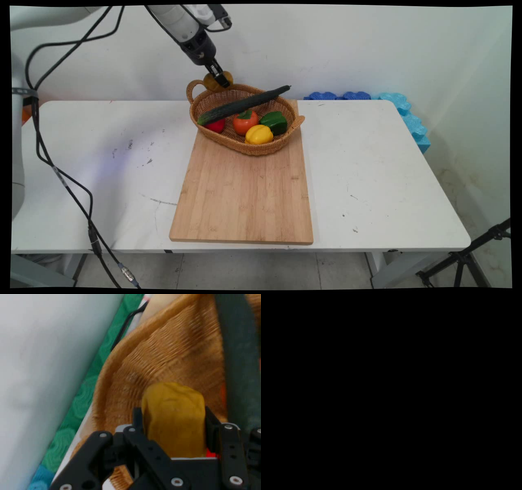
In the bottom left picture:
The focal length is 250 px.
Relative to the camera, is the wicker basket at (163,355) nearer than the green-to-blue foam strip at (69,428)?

yes

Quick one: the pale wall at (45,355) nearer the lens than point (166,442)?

no

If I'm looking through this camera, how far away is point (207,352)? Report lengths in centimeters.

approximately 32.5 centimeters

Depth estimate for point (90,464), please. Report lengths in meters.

approximately 0.118 meters

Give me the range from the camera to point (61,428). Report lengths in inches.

approximately 23.6 inches

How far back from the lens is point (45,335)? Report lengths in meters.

approximately 0.421 meters

